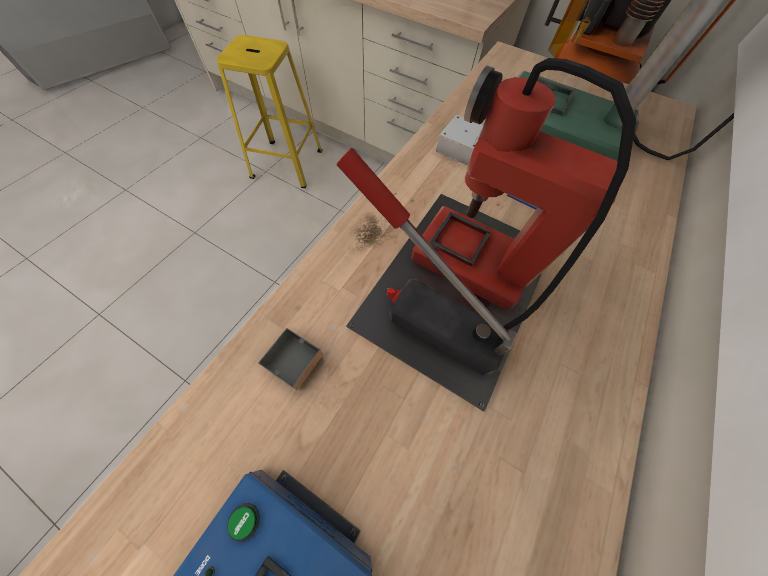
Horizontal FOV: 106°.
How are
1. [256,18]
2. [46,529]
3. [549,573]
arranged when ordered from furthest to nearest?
[256,18]
[46,529]
[549,573]

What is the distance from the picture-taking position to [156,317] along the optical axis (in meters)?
1.442

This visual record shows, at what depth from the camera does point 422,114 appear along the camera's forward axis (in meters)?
1.522

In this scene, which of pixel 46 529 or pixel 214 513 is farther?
pixel 46 529

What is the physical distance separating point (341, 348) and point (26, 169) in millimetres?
2709

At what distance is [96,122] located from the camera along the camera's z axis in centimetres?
207.6

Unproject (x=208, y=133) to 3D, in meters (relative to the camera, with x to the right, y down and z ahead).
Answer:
(-1.255, -1.105, 2.072)

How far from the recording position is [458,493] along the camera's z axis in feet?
1.417

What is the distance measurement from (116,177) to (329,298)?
217.3 cm

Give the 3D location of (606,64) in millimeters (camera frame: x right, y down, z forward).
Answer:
(869, -873, 1132)

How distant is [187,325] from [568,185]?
163.8 centimetres

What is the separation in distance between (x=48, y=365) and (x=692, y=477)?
84.55 inches

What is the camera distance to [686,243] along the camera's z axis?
0.629 m

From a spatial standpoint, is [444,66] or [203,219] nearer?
[444,66]

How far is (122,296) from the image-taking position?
148.5 cm

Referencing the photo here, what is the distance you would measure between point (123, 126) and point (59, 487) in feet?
7.309

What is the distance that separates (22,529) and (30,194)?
180.6 centimetres

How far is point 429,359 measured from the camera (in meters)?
0.517

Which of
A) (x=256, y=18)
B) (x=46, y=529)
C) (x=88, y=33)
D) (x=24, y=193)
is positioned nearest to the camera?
(x=46, y=529)

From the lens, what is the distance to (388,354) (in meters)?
0.522

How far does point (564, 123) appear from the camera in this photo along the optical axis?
788 mm

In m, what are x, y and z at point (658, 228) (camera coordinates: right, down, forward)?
(0.648, -0.140, 0.684)

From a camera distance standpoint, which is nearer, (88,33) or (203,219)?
(203,219)
